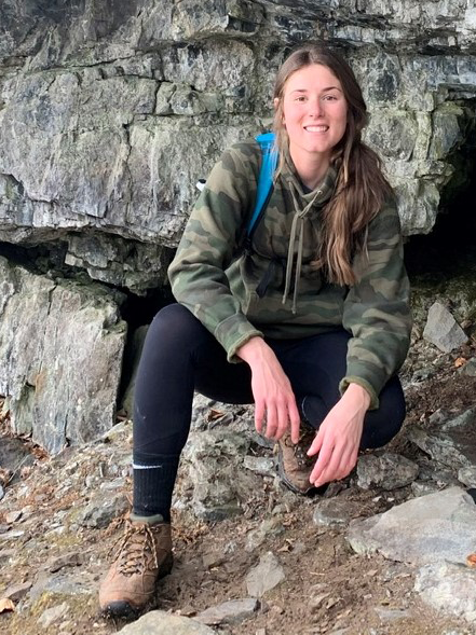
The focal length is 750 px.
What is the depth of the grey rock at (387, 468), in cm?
435.2
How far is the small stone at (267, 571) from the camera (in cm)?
361.1
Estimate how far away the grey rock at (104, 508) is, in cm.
452.3
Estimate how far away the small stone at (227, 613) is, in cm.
335.0
